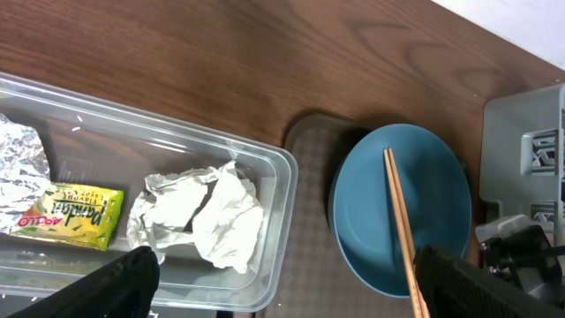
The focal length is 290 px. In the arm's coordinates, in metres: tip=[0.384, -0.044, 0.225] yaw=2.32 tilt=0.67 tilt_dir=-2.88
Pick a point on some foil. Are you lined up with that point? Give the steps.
Foil: at (24, 164)
Spot straight below the gripper: (212, 217)
Offset right in the image: about -0.161 m
Offset up in the image: about 0.047 m
Image right, in the arm's axes = (cos(yaw), sin(yaw)) = (cos(2.32), sin(2.32)) = (-0.681, 0.732)
Image up, in the arm's axes = (-sin(yaw), cos(yaw)) = (-0.732, -0.681)
Move = offset right * image right + offset up * image up = -0.161 * (-0.681, 0.732) + 0.047 * (-0.732, -0.681) = (0.075, -0.150) m
Goal = tip + move = (0.384, -0.044) + (0.075, -0.150) = (0.459, -0.194) m
Distance to move = sqrt(0.075^2 + (-0.150)^2) = 0.168 m
Lined up (within 0.02 m)? 0.168 >= 0.02, so no
